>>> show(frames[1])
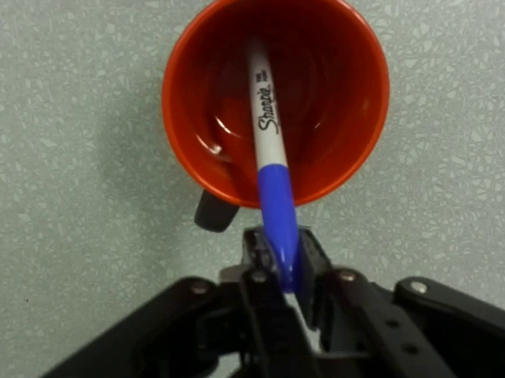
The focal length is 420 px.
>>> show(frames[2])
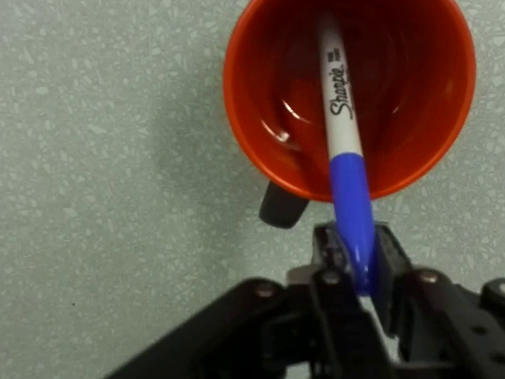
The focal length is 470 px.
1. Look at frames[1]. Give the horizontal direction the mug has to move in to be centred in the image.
left
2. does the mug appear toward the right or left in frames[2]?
right
